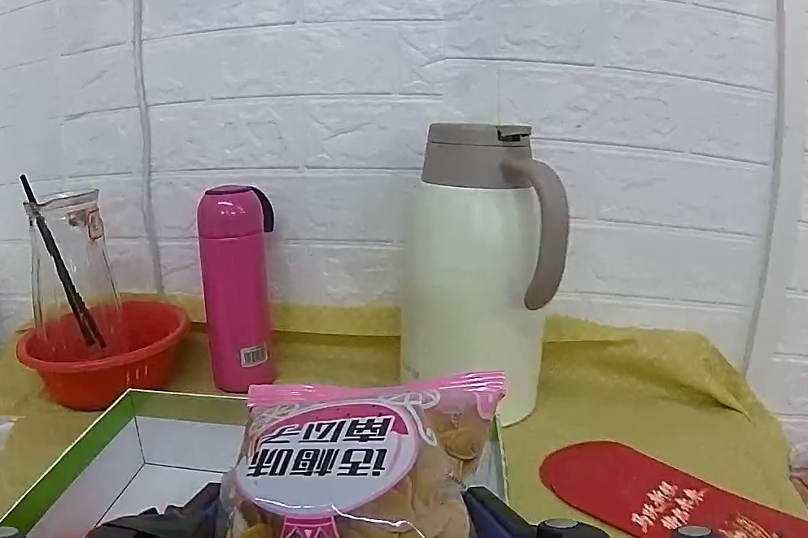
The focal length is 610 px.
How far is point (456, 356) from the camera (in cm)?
51.0
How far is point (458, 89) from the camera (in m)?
0.538
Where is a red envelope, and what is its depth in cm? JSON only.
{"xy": [615, 483], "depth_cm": 42.8}
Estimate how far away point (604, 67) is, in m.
0.499
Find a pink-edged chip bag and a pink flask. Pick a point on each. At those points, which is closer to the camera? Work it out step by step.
Pink-edged chip bag: at (344, 512), depth ≈ 11.8 cm
Pink flask: at (235, 214), depth ≈ 54.4 cm
Compare the depths: 11.8 < 54.4
Closer to the camera: pink-edged chip bag
